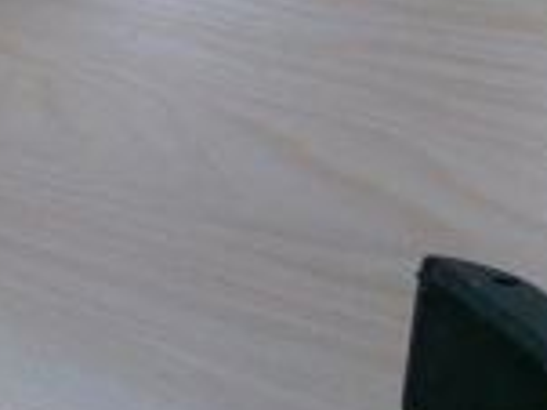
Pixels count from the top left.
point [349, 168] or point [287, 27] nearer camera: Point [349, 168]
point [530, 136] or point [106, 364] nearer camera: Point [106, 364]
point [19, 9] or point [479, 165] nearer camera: Point [479, 165]
